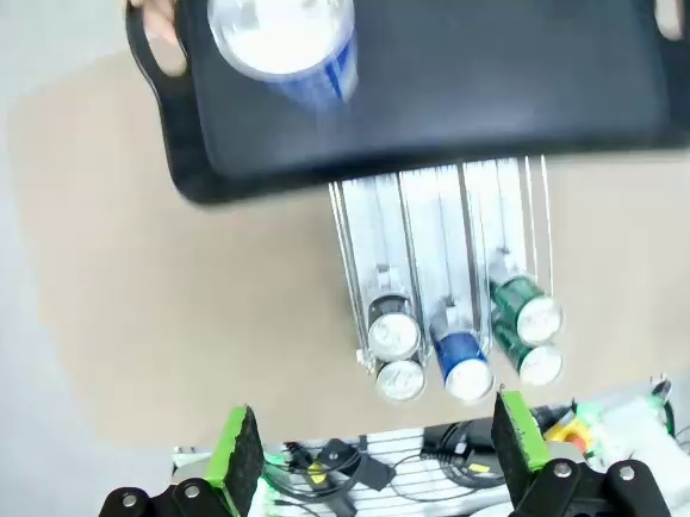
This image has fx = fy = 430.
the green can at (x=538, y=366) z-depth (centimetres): 41.1
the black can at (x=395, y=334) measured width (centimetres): 5.0
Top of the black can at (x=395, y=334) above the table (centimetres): 12.8
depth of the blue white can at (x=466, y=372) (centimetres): 41.4
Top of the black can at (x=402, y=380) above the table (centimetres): 12.7
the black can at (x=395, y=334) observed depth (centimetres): 42.6
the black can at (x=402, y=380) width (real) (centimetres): 5.0
